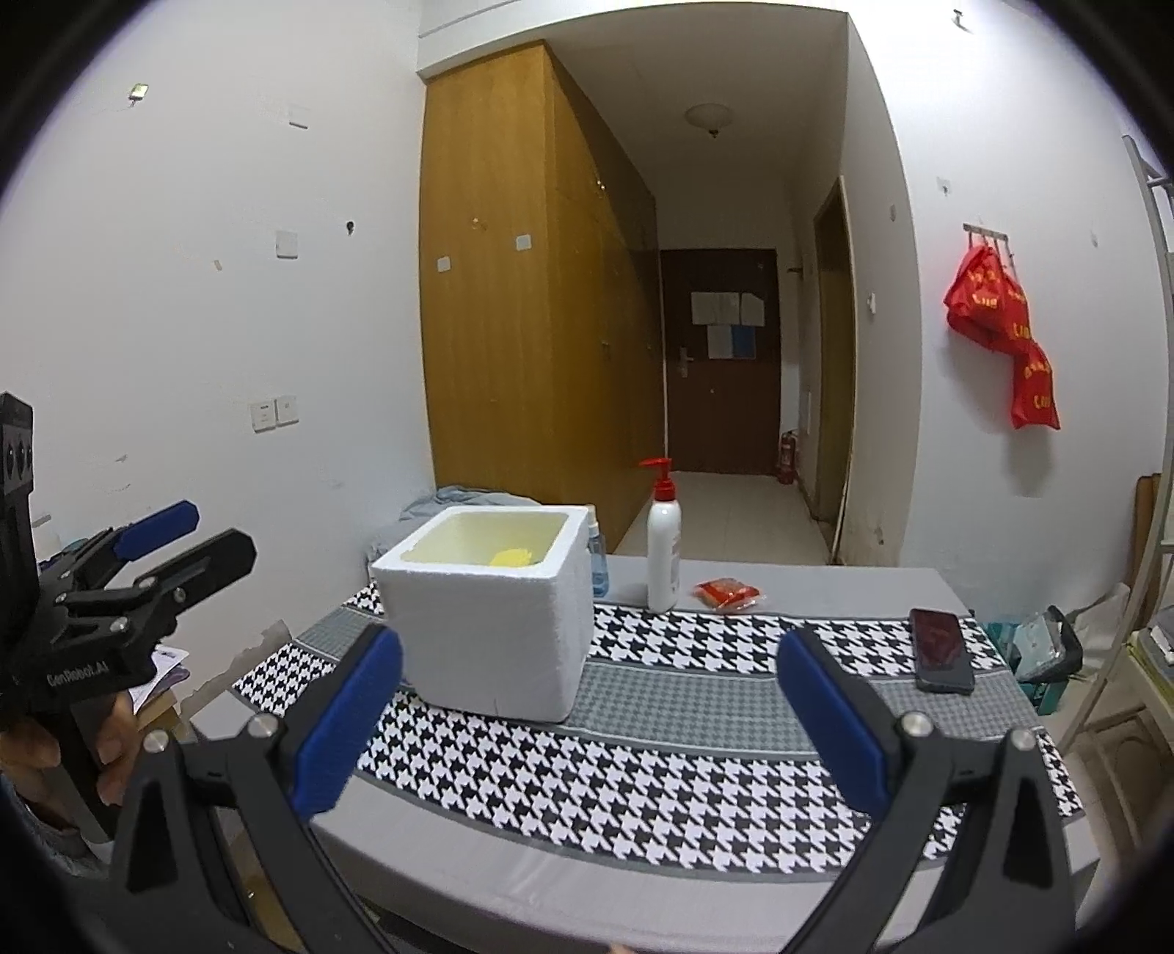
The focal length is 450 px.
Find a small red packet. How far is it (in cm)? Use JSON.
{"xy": [727, 594], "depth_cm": 56.8}
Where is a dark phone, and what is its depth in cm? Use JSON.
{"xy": [939, 647], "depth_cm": 39.9}
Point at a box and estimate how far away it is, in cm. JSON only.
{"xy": [495, 641], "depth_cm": 37.0}
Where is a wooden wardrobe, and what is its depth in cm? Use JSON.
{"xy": [540, 282], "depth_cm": 150.3}
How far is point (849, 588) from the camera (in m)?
0.59
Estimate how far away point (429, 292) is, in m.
1.65
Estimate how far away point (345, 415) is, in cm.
137.9
